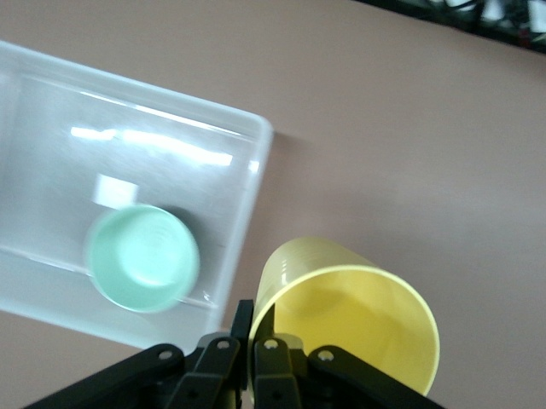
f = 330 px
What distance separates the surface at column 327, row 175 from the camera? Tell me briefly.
About 0.393 m from the camera.
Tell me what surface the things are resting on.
They are on a plain, smooth beige-grey surface.
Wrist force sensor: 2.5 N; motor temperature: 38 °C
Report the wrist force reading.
2.5 N
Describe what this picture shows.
A black robot gripper is at a yellow cup, next to a translucent plastic bin with a mint-green cup in it.
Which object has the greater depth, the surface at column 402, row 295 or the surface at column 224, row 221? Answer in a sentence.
The surface at column 224, row 221 is the more distant one.
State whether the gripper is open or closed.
Mostly closed, on the yellow cup's rim
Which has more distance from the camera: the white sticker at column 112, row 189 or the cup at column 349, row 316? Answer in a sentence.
The white sticker is further.
